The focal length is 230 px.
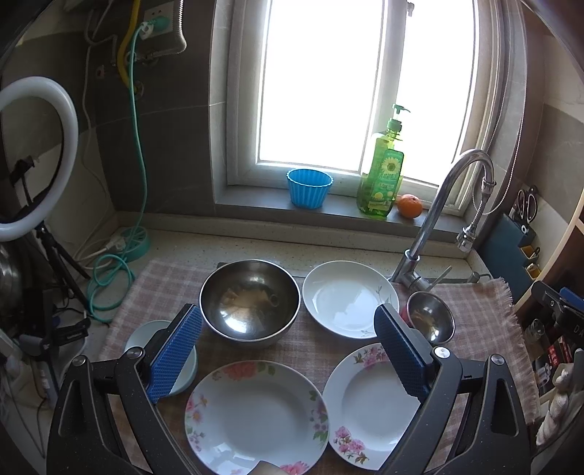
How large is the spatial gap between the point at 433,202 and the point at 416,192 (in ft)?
1.17

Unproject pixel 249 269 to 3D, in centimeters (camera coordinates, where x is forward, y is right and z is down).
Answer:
(35.8, -6.3, 4.3)

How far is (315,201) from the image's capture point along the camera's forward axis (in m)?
0.53

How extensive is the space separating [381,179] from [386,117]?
0.592ft

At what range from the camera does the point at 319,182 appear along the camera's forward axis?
0.57 metres

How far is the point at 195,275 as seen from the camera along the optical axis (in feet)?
1.37

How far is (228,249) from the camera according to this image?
534 mm

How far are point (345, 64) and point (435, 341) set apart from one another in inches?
25.41

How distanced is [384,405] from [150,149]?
68.1 cm

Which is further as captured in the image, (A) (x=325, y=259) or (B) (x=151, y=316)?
(A) (x=325, y=259)

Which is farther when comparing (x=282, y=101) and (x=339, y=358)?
(x=282, y=101)

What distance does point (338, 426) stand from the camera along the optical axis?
0.21 m

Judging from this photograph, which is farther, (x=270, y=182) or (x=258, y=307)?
(x=270, y=182)

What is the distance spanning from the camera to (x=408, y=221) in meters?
0.55

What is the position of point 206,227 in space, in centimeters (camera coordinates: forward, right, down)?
(55.5, -21.1, -3.9)

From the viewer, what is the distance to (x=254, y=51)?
388 mm

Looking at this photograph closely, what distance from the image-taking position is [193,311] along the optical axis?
10.4cm

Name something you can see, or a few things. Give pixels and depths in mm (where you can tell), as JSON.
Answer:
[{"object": "plaid cloth", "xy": [314, 351], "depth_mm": 318}, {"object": "plain white plate", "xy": [347, 296], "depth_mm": 408}, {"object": "small steel bowl", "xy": [431, 316], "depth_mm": 345}, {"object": "ring light", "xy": [37, 157]}, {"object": "large steel bowl", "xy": [250, 301], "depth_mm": 335}, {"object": "pale ceramic bowl", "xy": [141, 338], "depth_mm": 247}]
